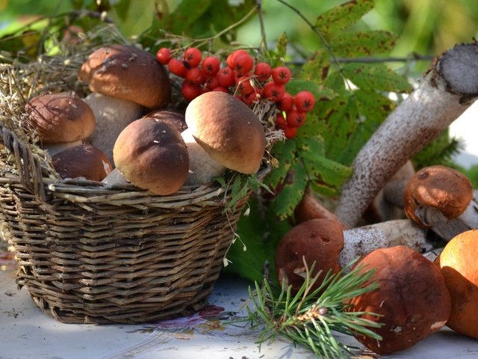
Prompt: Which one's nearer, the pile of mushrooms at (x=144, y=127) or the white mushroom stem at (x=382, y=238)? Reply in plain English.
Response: The pile of mushrooms is in front.

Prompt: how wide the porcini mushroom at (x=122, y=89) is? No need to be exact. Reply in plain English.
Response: The porcini mushroom at (x=122, y=89): about 56 millimetres.

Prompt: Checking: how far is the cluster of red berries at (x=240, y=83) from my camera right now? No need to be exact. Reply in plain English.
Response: 555 millimetres or so.

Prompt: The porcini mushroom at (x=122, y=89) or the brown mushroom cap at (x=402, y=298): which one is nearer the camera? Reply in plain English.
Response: The brown mushroom cap is closer to the camera.

